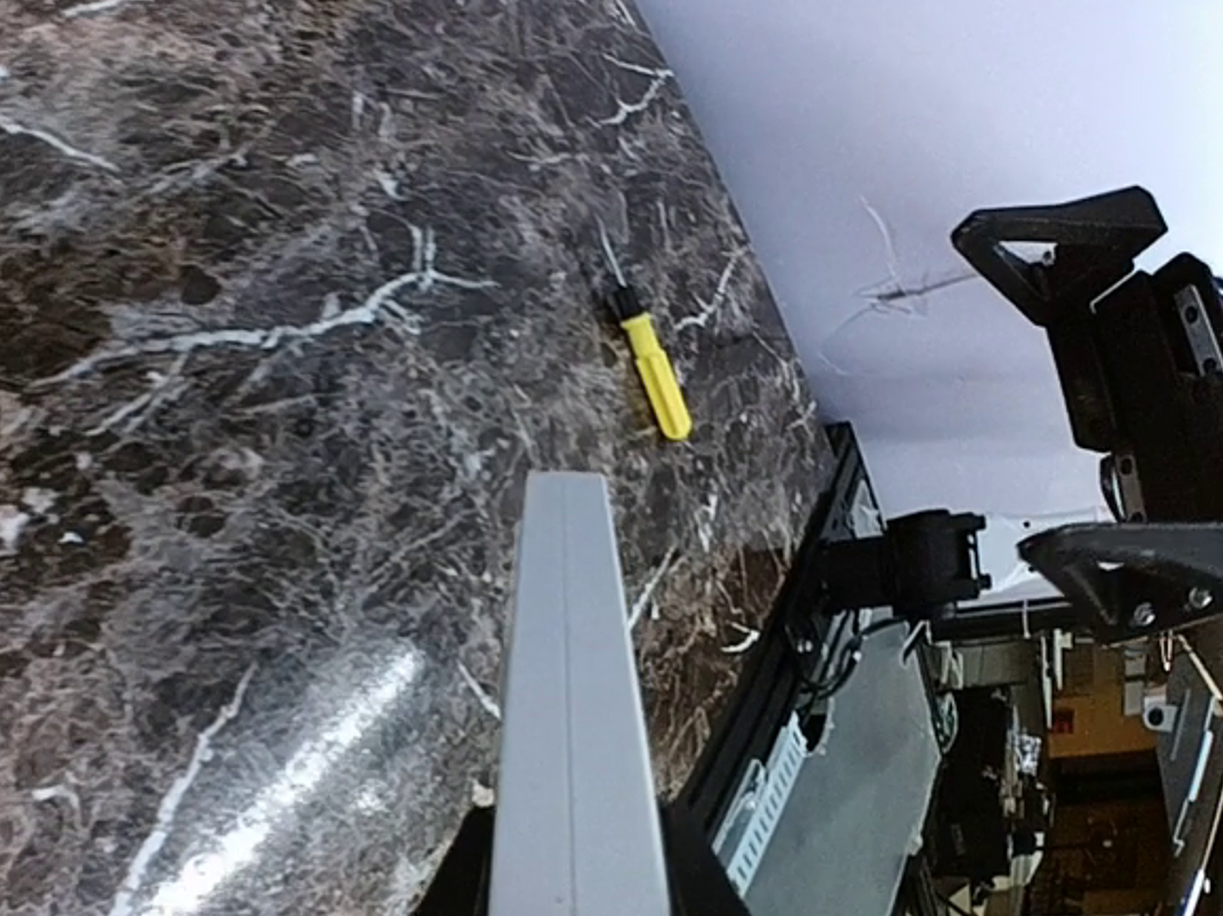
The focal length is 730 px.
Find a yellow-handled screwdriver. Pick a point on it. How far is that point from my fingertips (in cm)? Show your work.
Where the fingertips would meet: pixel (581, 833), depth ≈ 9.2 cm
Yellow-handled screwdriver: pixel (650, 360), depth ≈ 43.9 cm
Ahead = object depth − fingertip depth = 43.9 − 9.2 = 34.7 cm
Right of the fingertips ≈ 5.0 cm
Down from the fingertips ≈ -10.8 cm
Straight-line distance = √(ahead² + right² + down²) = √(34.7² + 5.0² + (-10.8)²) = 36.7 cm
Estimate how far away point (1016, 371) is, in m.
0.63
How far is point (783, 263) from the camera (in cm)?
69.2
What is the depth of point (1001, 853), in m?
2.79
